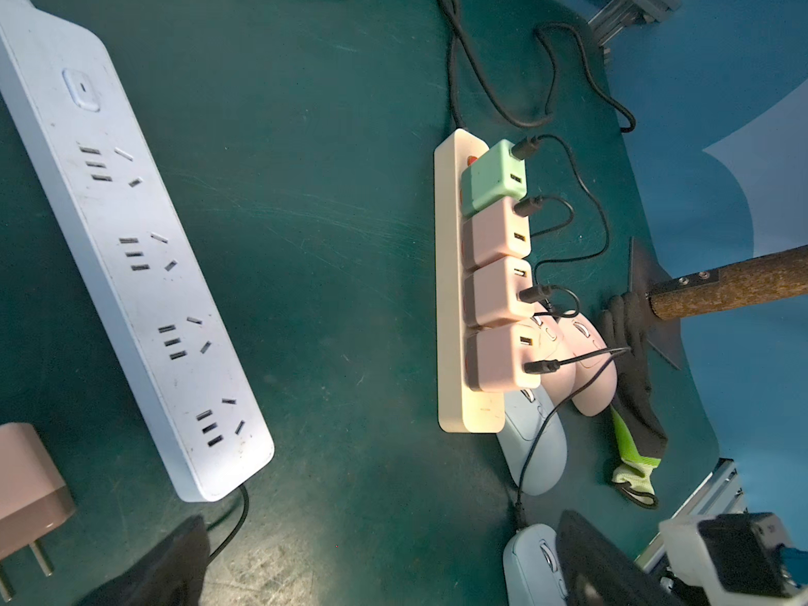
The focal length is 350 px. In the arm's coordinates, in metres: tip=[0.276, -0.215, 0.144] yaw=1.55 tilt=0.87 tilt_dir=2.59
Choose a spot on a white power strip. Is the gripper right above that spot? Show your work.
White power strip: at (49, 59)
Going straight down, the gripper lands at: (266, 465)
Gap right in the image ≈ -0.120 m
Gap up in the image ≈ 0.175 m
Image right, in the arm's axes = (cos(yaw), sin(yaw)) = (cos(1.55), sin(1.55)) = (0.021, 1.000)
Image up, in the arm's axes = (-sin(yaw), cos(yaw)) = (-1.000, 0.021)
Move = gap right * image right + gap up * image up = -0.120 * (0.021, 1.000) + 0.175 * (-1.000, 0.021) = (-0.178, -0.116) m
New position = tip + move = (0.276, -0.215) + (-0.178, -0.116) = (0.098, -0.331) m
Length of the move = sqrt((-0.178)^2 + (-0.116)^2) = 0.212 m
Lined up (within 0.02 m)? 0.212 >= 0.02, so no
